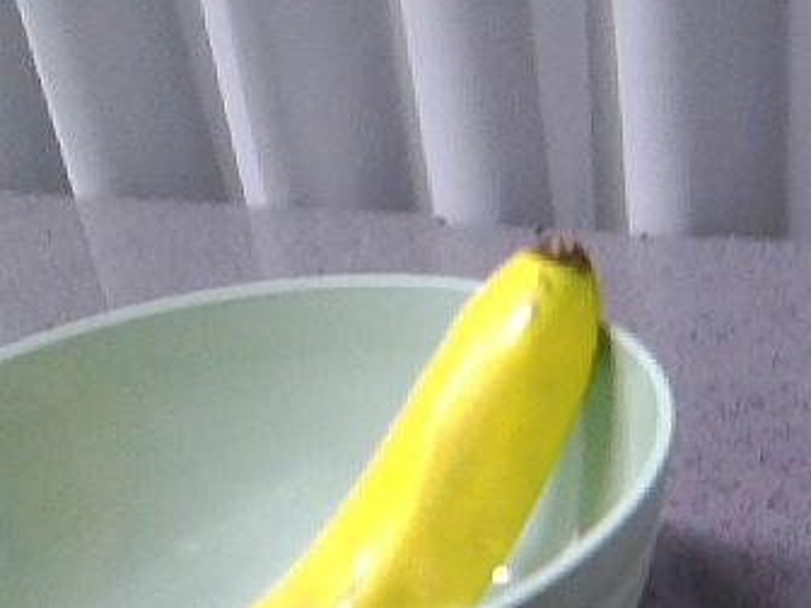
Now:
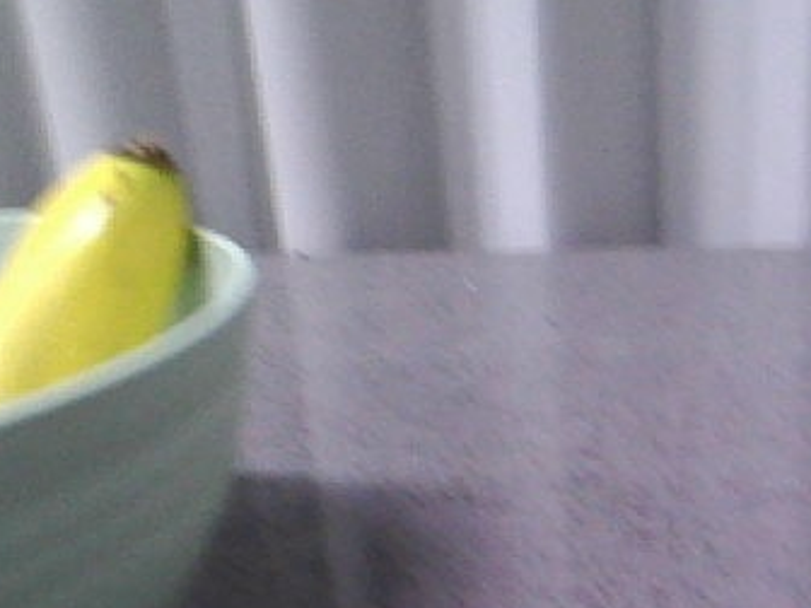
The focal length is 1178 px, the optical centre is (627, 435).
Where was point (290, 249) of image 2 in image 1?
[634, 231]
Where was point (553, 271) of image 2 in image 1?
out of view
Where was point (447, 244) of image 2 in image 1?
[789, 230]
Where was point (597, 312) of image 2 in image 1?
out of view
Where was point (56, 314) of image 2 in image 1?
[484, 417]
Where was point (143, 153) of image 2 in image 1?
[560, 251]
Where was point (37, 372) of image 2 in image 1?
[466, 474]
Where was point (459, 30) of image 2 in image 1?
out of view
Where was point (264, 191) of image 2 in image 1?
[613, 171]
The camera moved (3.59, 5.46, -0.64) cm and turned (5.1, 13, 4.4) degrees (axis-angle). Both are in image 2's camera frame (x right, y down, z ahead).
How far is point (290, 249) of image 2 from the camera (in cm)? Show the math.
In image 1: (634, 231)
Lens distortion: small
Corrected for the turn = (634, 231) rotated by (-5.1, -13, -4.4) degrees = (352, 345)
Shift in y = 345 - 249 = 96 px
Pixels from centre = 345 - 435 = -90 px
Depth = (focal length × move down - pixels from centre × move ahead) / shift = (1178 × 5.46 - (-90) × (-0.64)) / 96 = (6431.88 - 57.6) / 96 = 6374.28 / 96 = 66.4 cm
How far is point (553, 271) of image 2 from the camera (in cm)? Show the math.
In image 1: out of view, so can't triangulate
Depth ≈ 61.6 cm
